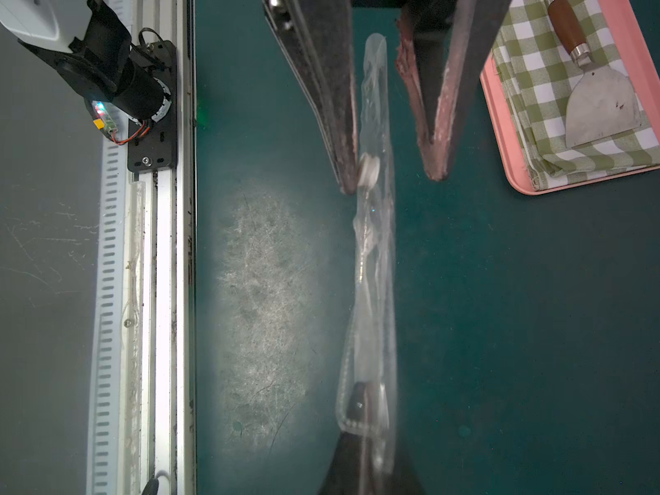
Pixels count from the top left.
1. how far apart the metal scraper @ [598, 107] and the spot at pixel [59, 168]
No need to be exact. Spell it out.
thirty-one inches
2. What's the distance from my viewpoint to the metal scraper @ [598, 107]? No need to be exact. Spell it out.
thirteen inches
3. what depth is the spot at pixel [479, 176] at
No need to be exact. Spell it out.
fourteen inches
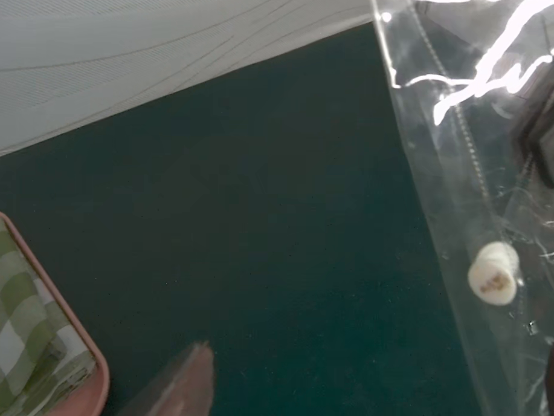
4. how far apart the spot at pixel [244, 277] and the spot at pixel [519, 35]
No need to be exact. Spell it out.
thirteen inches
5. What's the distance from my viewpoint to the spot at pixel [266, 80]? No need to be exact. Spell it out.
twenty-two inches
6. what depth is the spot at pixel [200, 292] at
No need to be exact. Spell it out.
fifteen inches
